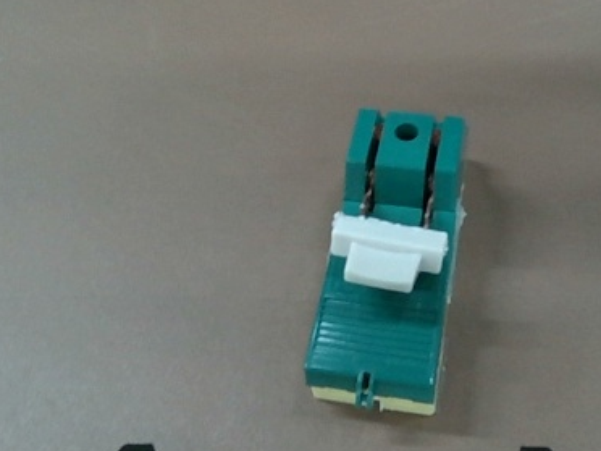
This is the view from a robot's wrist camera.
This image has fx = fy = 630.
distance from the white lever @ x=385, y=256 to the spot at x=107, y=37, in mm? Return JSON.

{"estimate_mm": 242}

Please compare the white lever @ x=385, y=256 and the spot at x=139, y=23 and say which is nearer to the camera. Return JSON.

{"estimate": "white lever @ x=385, y=256"}

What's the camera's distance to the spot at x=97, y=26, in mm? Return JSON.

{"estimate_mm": 375}

